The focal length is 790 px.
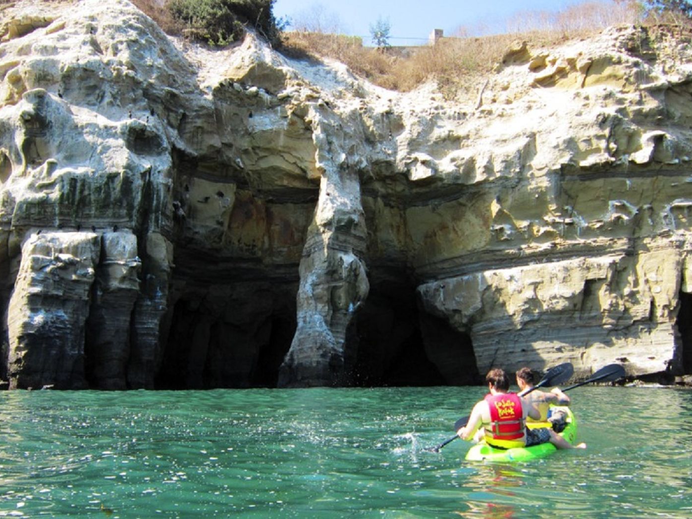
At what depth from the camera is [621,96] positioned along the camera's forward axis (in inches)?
810

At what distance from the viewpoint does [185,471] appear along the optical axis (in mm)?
6773

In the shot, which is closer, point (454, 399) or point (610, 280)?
point (454, 399)

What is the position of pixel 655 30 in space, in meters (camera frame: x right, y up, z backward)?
(8.67, 6.43, -22.28)

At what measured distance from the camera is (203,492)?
236 inches

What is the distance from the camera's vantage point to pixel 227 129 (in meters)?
20.8

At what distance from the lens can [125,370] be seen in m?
17.1

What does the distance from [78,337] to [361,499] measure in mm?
11800

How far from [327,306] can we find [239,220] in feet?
13.0

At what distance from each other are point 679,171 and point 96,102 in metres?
14.6

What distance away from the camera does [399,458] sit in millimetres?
7622

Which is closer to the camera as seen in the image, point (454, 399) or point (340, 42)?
point (454, 399)

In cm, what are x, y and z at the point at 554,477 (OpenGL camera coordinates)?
(176, -185, -670)

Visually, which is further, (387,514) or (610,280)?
(610,280)

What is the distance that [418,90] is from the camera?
2430 centimetres

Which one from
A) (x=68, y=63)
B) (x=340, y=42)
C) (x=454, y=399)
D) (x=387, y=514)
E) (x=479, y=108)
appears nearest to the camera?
(x=387, y=514)

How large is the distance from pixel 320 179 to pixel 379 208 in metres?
2.26

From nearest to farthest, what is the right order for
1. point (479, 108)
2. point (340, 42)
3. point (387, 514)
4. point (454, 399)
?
point (387, 514), point (454, 399), point (479, 108), point (340, 42)

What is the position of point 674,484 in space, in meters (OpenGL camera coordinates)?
(2.63, -1.80, -6.35)

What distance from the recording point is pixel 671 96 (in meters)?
21.0

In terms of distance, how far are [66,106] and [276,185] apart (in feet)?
19.2

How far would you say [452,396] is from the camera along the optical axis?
51.9 ft

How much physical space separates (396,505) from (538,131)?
1679cm
